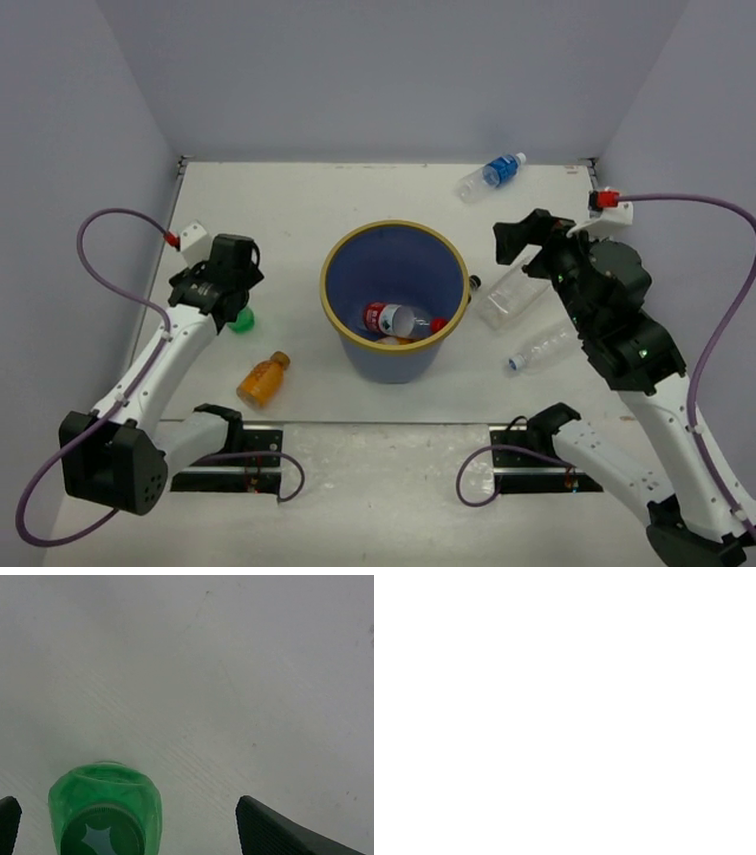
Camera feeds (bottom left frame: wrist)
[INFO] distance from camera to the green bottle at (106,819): 127mm
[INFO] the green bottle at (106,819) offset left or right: left: 5mm
